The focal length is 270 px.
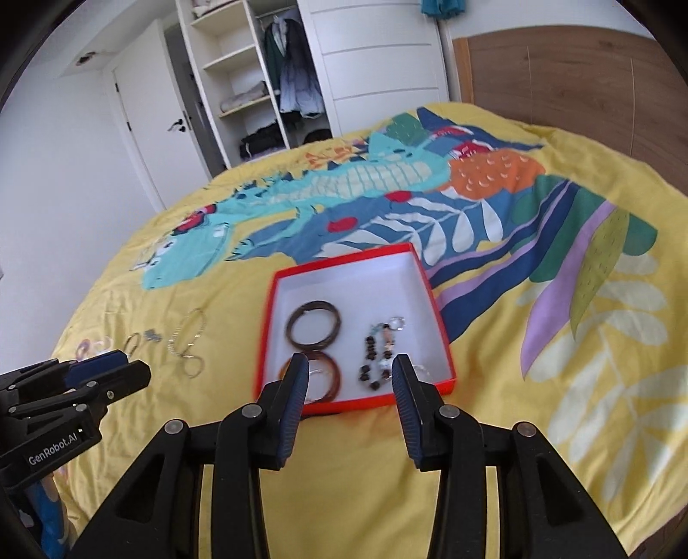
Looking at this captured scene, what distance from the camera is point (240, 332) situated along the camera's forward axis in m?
0.358

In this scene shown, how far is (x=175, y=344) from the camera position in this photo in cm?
37.1

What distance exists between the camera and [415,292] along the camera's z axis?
33.2cm

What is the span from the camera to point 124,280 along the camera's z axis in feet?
2.001

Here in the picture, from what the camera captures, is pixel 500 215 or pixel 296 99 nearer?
pixel 500 215

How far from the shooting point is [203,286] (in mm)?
464

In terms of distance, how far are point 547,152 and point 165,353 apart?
791 mm

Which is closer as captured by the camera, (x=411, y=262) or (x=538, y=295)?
(x=538, y=295)

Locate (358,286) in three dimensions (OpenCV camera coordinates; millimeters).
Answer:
(11, -10, 367)

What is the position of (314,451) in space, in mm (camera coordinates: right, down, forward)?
(-34, 153, 223)

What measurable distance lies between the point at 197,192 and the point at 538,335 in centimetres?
135.4

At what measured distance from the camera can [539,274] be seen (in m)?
0.293

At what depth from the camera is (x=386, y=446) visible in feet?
0.699

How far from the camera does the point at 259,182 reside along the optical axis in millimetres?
834

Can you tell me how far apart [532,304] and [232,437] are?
321mm

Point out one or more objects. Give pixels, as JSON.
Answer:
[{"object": "white door", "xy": [146, 129]}]

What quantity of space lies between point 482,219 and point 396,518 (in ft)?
1.425

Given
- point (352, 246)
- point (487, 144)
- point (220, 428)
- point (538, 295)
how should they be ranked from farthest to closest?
point (487, 144) > point (352, 246) > point (538, 295) > point (220, 428)
